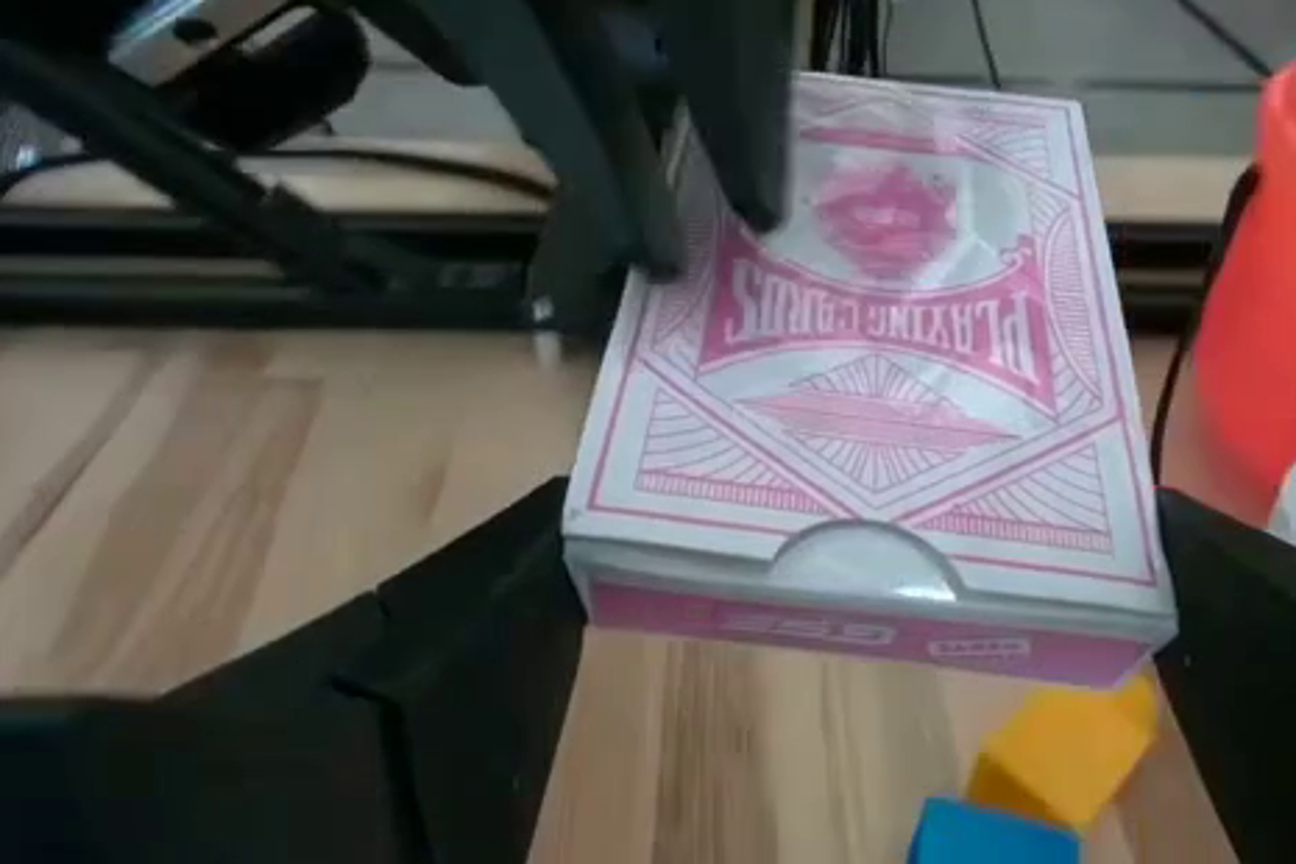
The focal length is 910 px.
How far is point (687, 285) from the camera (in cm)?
11.7
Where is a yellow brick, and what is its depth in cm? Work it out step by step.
Position in the image: (1060, 756)
Endpoints: (1003, 726), (1138, 760)
Apparent span = sqrt((1138 - 1003)^2 + (760 - 726)^2) = 139 px
Physical span ≈ 3.6 cm
Depth = focal length * physical span / apparent span = 910 * 3.6 / 139 = 23.6 cm
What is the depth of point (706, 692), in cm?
28.2
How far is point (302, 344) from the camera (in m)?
0.402
